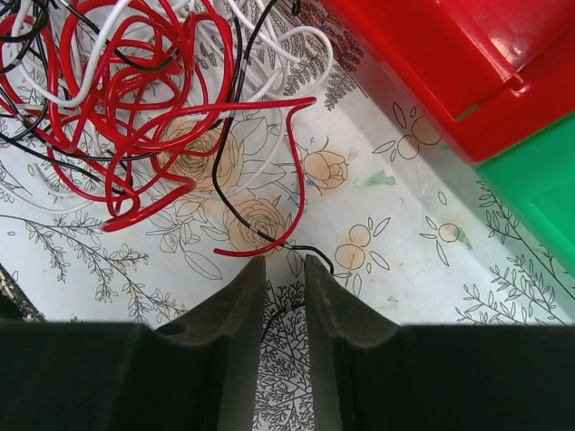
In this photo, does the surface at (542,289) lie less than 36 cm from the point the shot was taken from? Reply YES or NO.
YES
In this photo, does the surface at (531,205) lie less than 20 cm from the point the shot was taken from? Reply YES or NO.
YES
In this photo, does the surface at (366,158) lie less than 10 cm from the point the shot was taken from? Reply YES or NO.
NO
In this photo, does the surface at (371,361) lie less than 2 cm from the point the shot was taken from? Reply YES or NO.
NO
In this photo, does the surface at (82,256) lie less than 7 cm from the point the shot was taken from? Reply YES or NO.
NO
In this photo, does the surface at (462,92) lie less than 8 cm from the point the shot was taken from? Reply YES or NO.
NO
